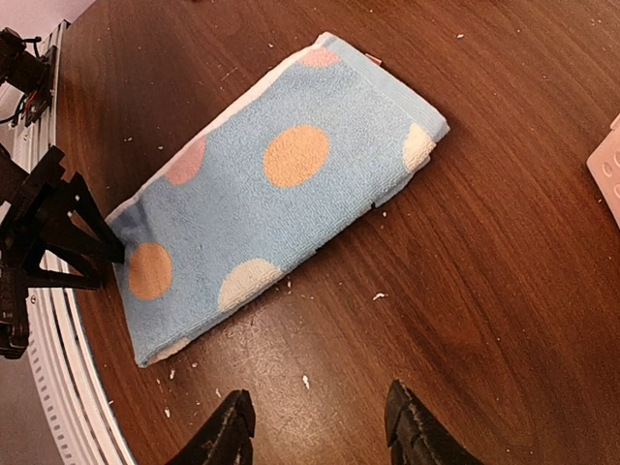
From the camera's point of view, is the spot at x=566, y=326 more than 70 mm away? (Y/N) Y.
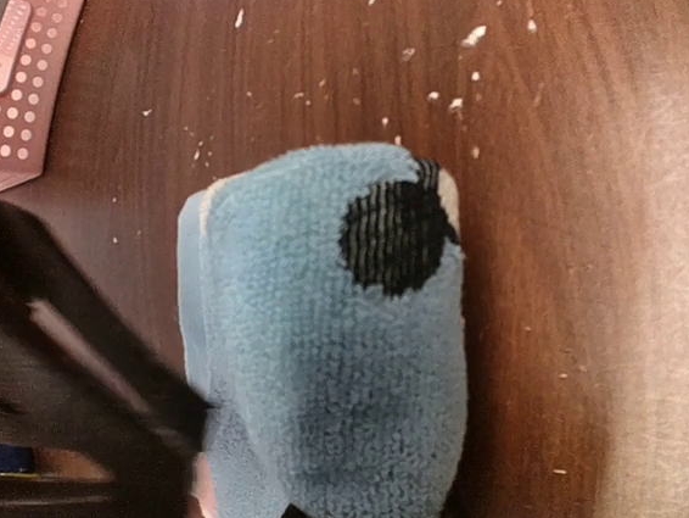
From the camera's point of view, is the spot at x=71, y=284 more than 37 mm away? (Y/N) Y.
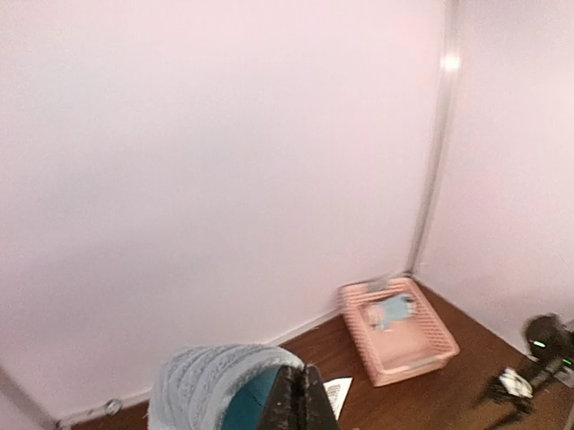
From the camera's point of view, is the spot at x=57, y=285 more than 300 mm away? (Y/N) Y.
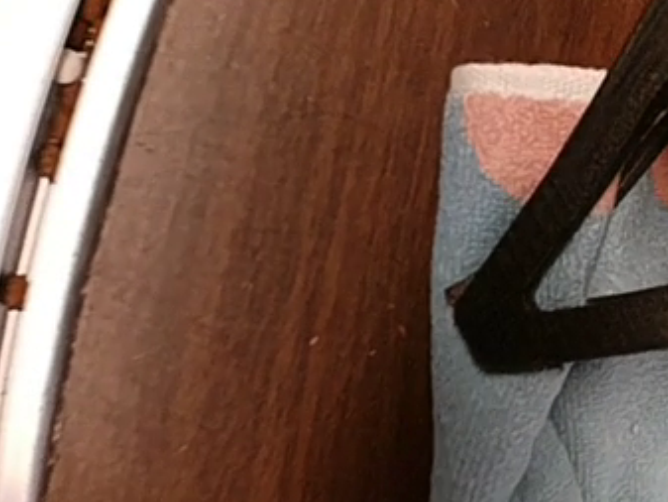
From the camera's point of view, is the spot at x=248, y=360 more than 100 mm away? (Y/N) Y.
